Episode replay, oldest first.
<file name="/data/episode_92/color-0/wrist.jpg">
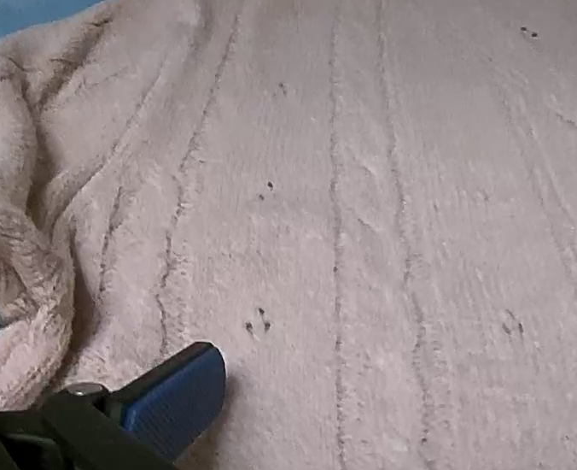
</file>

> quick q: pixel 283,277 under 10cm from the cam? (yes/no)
no
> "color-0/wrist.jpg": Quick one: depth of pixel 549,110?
It's 22.4cm away.
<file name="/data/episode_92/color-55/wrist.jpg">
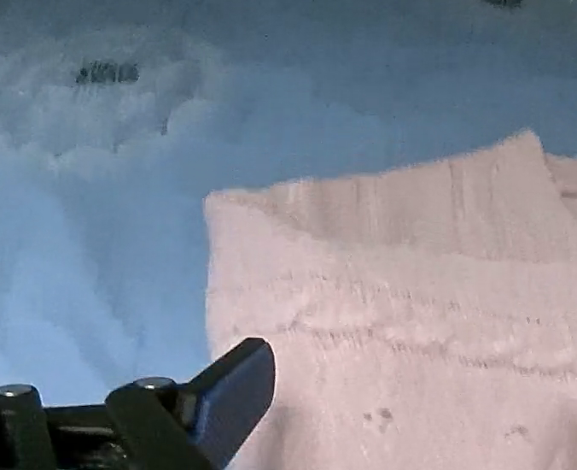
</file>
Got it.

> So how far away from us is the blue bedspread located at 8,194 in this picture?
It's about 30.8cm away.
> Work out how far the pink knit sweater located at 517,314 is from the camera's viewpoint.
The pink knit sweater located at 517,314 sits about 22.1cm away.
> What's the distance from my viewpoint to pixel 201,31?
Somewhere near 44.6cm.
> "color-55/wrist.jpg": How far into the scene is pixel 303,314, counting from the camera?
Close to 21.2cm.
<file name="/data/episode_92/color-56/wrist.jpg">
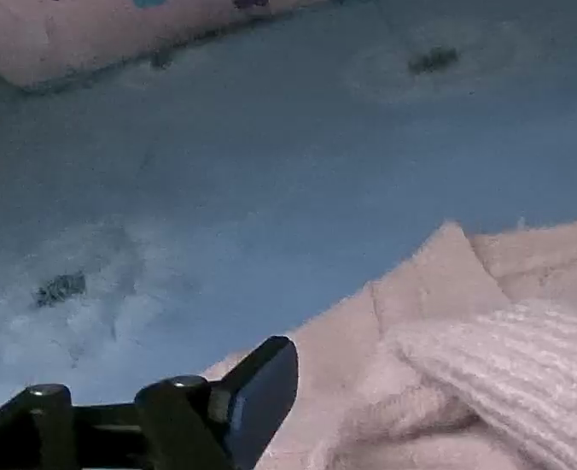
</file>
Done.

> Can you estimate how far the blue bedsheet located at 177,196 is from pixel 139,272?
roughly 8.7cm
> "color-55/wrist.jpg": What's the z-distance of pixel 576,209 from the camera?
Roughly 29.9cm from the viewpoint.
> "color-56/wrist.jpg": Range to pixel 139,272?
The depth is 40.2cm.
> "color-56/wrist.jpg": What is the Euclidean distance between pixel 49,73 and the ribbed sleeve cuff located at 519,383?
The distance is about 78.4cm.
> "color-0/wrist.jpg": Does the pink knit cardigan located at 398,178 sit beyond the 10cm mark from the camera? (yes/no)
yes
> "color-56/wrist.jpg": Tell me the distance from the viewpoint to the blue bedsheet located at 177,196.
I'd estimate 47.1cm.
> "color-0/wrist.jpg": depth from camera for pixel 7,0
32.1cm.
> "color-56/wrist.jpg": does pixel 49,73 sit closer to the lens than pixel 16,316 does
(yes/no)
no
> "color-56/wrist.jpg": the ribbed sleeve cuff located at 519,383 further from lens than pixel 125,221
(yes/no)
no
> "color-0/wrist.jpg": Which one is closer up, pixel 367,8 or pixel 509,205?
Pixel 509,205 is in front.
